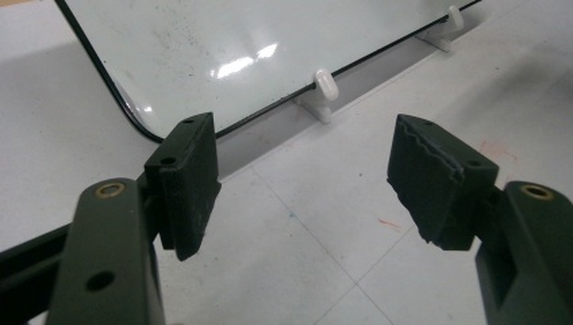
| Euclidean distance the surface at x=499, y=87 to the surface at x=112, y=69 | 30 cm. |
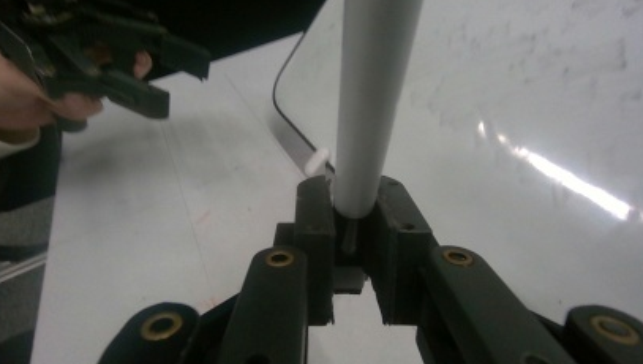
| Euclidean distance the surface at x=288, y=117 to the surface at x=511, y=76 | 17 cm. |
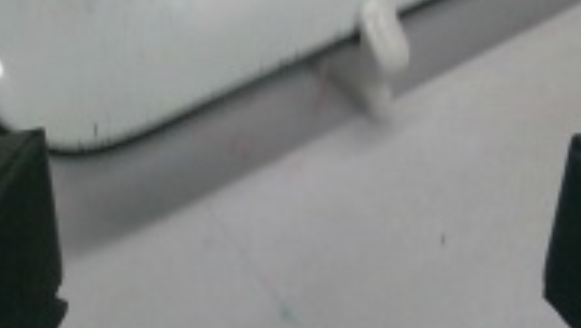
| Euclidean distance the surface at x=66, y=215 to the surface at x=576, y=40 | 20 cm. |
